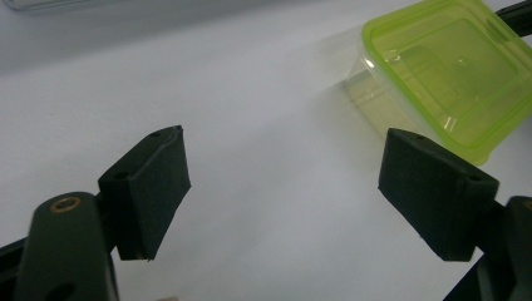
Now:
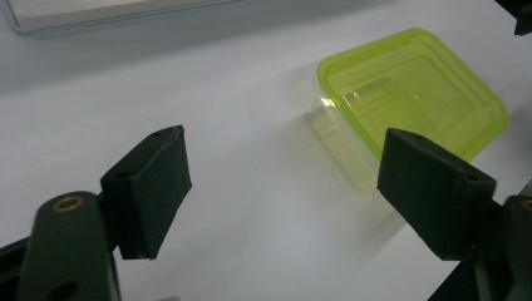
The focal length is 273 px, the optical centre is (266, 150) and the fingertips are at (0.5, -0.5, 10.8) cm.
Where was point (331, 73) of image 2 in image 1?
[376, 36]
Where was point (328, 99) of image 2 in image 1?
[373, 62]
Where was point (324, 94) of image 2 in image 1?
[369, 57]
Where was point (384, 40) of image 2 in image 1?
[424, 3]
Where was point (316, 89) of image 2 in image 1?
[362, 52]
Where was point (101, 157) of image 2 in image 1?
[105, 142]
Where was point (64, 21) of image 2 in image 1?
out of view
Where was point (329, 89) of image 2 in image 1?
[374, 52]
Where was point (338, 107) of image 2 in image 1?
[384, 69]
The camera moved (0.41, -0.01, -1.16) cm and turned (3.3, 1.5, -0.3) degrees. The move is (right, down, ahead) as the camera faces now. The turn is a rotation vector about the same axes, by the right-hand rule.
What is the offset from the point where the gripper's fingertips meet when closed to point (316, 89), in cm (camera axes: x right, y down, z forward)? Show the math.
Same point in image 1: (362, 52)
Lens distortion: too large to triangulate
Depth ~ 18.2 cm
Right of the camera = (x - centre x) * depth / focal length = (316 - 266) * 18.2 / 273 = 3.3 cm
Down from the camera = (y - centre y) * depth / focal length = (89 - 150) * 18.2 / 273 = -4.1 cm
From the fingertips = (right, down, depth) - fingertips = (3.3, -4.1, 18.2) - (0.5, -0.5, 10.8) = (2.8, -3.6, 7.4) cm
Would closing now pinch that exact spot? no
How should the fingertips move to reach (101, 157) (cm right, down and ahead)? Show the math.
Same point in image 1: (105, 142)
Lens distortion: small
Without the rotation = (105, 142) rotated by (-3.3, -1.5, 0.3) degrees = (95, 157)
Disparity in x = 95 - 101 = -6 px, too small to triangulate
Depth ~ 16.3 cm
Right of the camera = (x - centre x) * depth / focal length = (101 - 266) * 16.3 / 273 = -9.9 cm
Down from the camera = (y - centre y) * depth / focal length = (157 - 150) * 16.3 / 273 = 0.4 cm
From the fingertips = (right, down, depth) - fingertips = (-9.9, 0.4, 16.3) - (0.5, -0.5, 10.8) = (-10.4, 0.9, 5.5) cm
Would closing now pinch that exact spot? no
